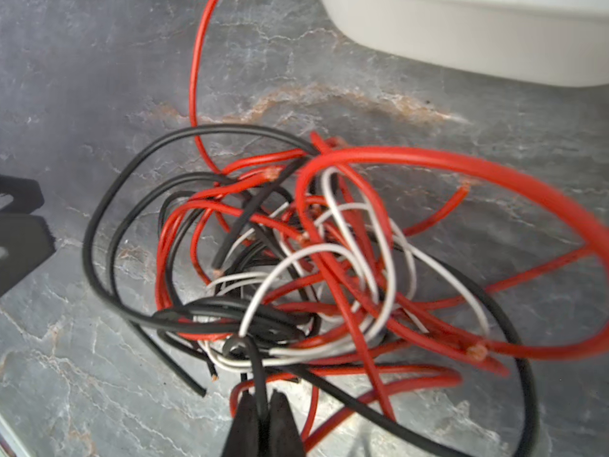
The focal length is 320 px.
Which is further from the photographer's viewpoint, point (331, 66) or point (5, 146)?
point (5, 146)

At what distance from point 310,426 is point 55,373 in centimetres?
18.4

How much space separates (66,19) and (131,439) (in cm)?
27.8

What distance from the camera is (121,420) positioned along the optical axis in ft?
0.62

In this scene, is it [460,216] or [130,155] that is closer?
[460,216]

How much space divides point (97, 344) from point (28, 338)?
0.07 m

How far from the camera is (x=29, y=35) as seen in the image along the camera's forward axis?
0.742 feet

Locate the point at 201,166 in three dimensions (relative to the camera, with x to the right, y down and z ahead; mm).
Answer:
(-61, -34, 181)

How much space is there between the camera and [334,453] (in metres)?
0.16

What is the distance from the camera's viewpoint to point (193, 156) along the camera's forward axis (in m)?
0.18

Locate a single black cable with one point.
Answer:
(256, 367)

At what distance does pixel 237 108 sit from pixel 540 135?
137 millimetres

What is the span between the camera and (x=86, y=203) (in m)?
0.20

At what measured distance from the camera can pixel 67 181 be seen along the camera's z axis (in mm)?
209

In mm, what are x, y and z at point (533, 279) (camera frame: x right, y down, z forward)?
(89, 19, 141)

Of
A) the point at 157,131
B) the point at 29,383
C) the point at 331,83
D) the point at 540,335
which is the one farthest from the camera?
the point at 29,383

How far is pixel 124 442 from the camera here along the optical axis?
188 millimetres

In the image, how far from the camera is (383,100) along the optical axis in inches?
6.21
